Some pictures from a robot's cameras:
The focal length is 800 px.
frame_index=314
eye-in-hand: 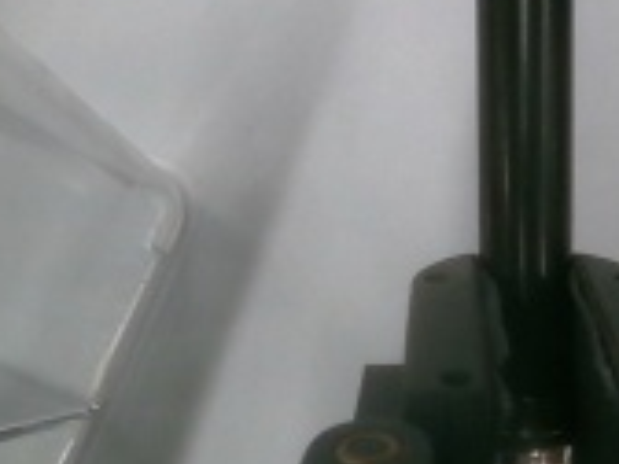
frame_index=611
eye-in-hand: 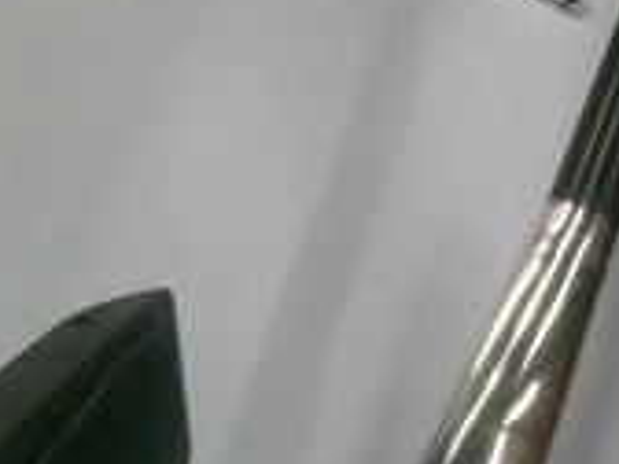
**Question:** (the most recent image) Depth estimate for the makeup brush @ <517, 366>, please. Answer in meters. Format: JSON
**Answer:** {"value_m": 0.102}

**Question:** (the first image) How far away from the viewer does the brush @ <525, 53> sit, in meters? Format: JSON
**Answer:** {"value_m": 0.079}

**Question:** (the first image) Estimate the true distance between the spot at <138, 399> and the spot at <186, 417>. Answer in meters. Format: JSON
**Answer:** {"value_m": 0.009}

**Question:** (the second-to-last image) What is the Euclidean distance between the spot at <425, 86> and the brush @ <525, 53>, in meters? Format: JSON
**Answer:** {"value_m": 0.071}

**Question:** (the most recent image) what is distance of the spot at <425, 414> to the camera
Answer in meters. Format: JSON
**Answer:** {"value_m": 0.178}

